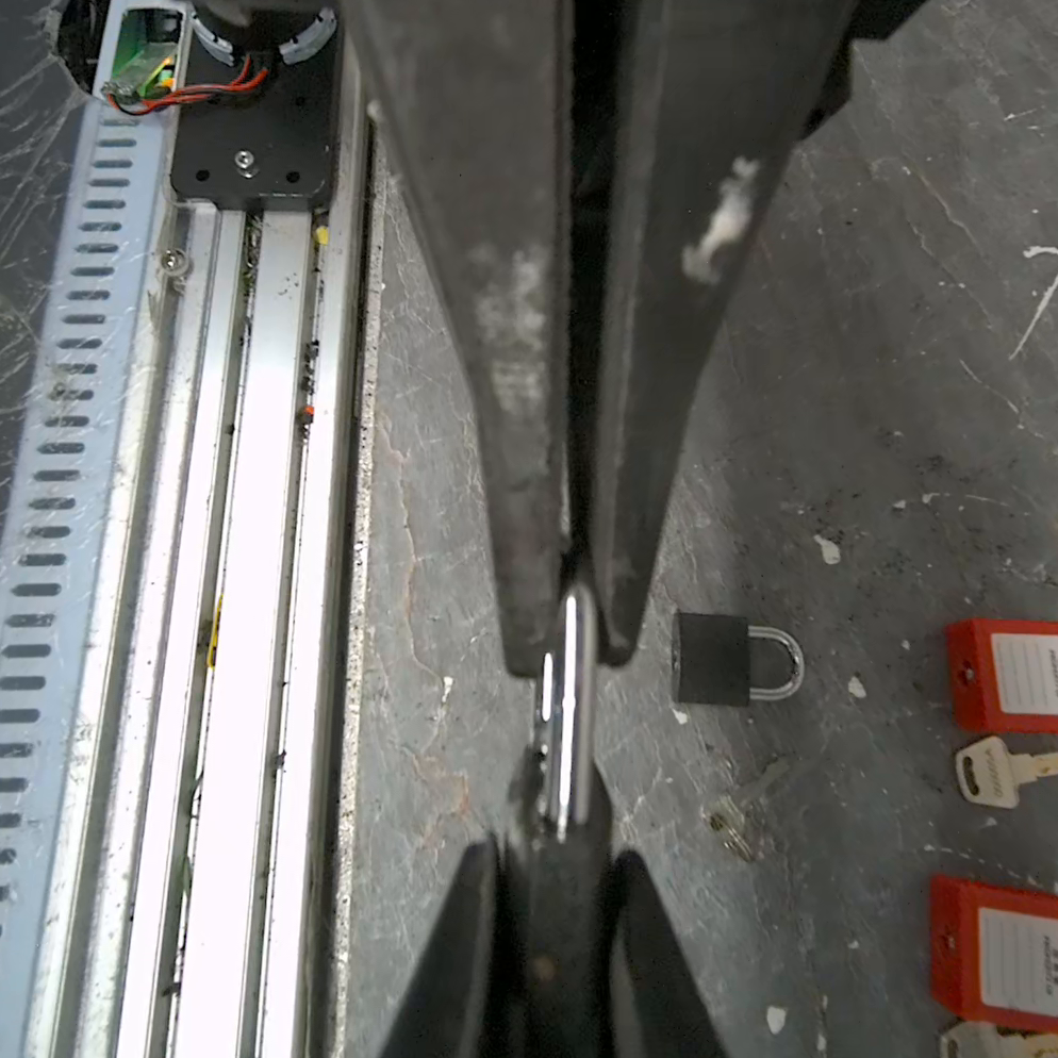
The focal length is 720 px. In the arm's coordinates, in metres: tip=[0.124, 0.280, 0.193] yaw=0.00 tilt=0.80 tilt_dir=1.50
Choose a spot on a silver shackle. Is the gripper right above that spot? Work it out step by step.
Silver shackle: at (571, 717)
Spot straight below the gripper: (543, 881)
Error right in the image: about 0.002 m
Error up in the image: about 0.018 m
Image right, in the arm's axes = (cos(yaw), sin(yaw)) = (cos(0.00), sin(0.00)) = (1.000, 0.000)
Image up, in the arm's axes = (-sin(yaw), cos(yaw)) = (0.000, 1.000)
Move = error right * image right + error up * image up = 0.002 * (1.000, 0.000) + 0.018 * (0.000, 1.000) = (0.002, 0.018) m
Target = tip + move = (0.124, 0.280) + (0.002, 0.018) = (0.126, 0.298) m
Distance to move = sqrt(0.002^2 + 0.018^2) = 0.018 m
Lined up (within 0.02 m)? 0.018 < 0.02, so yes
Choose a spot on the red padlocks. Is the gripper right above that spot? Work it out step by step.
Red padlocks: at (1023, 675)
Spot straight below the gripper: (543, 881)
Error right in the image: about 0.193 m
Error up in the image: about 0.034 m
Image right, in the arm's axes = (cos(yaw), sin(yaw)) = (cos(0.00), sin(0.00)) = (1.000, 0.000)
Image up, in the arm's axes = (-sin(yaw), cos(yaw)) = (0.000, 1.000)
Move = error right * image right + error up * image up = 0.193 * (1.000, 0.000) + 0.034 * (0.000, 1.000) = (0.193, 0.034) m
Target = tip + move = (0.124, 0.280) + (0.193, 0.034) = (0.317, 0.314) m
Distance to move = sqrt(0.193^2 + 0.034^2) = 0.196 m
Lined up (within 0.02 m)? 0.196 >= 0.02, so no
